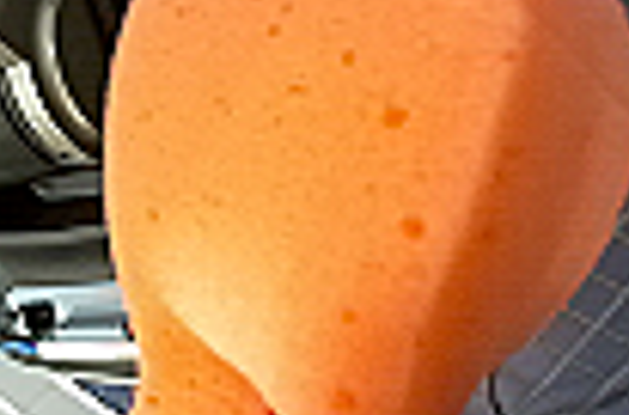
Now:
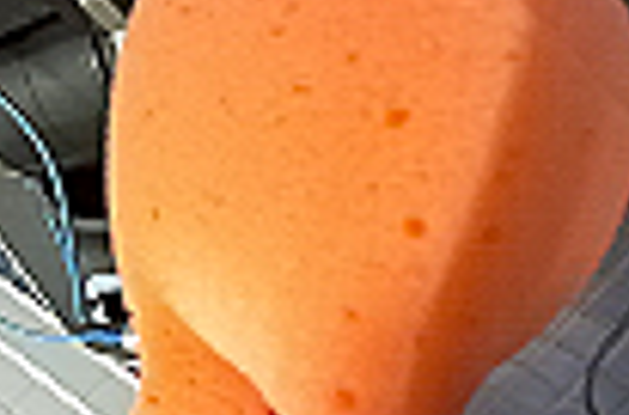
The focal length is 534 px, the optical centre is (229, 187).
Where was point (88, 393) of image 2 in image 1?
[29, 406]
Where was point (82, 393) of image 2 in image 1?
[22, 406]
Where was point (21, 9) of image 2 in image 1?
out of view
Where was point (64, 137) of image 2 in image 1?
out of view
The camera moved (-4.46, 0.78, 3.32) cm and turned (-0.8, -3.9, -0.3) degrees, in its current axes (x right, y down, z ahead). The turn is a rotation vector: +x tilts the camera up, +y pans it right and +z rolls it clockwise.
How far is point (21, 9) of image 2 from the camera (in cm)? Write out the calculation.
Same point in image 1: out of view, so can't triangulate
Estimated depth ≈ 26.3 cm
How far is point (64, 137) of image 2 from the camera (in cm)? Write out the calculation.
Same point in image 1: out of view, so can't triangulate
Estimated depth ≈ 32.4 cm
